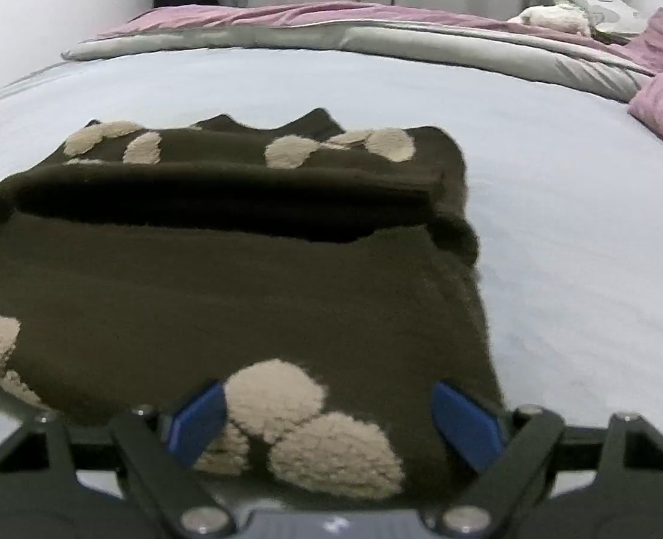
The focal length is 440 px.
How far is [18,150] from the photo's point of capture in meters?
0.484

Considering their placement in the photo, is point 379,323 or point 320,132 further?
point 320,132

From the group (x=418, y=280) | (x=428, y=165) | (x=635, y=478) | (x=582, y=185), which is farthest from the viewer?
(x=582, y=185)

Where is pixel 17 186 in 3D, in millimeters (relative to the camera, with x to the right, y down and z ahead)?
(-252, -69, 285)

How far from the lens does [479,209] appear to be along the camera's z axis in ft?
1.081

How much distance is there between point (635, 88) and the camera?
0.761m

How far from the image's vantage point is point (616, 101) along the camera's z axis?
31.06 inches

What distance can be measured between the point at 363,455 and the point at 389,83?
668 mm

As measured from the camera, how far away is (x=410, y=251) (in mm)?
229

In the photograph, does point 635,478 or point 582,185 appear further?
point 582,185

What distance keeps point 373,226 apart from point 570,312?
0.128m

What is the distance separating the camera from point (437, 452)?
0.453 feet

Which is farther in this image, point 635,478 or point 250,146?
point 250,146

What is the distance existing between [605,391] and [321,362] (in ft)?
0.466

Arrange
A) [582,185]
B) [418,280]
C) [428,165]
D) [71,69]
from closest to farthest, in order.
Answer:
[418,280] → [428,165] → [582,185] → [71,69]

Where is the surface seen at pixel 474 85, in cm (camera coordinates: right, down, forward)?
(25.7, -33.4, 72.2)

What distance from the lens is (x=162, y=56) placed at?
104.6 cm

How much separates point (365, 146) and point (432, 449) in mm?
262

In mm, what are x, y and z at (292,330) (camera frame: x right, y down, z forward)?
(-17, 27, 192)

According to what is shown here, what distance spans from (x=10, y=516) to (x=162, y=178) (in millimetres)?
246

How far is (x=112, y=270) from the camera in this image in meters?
0.238

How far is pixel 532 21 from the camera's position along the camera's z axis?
933 mm

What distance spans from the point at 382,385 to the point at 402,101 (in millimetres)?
523
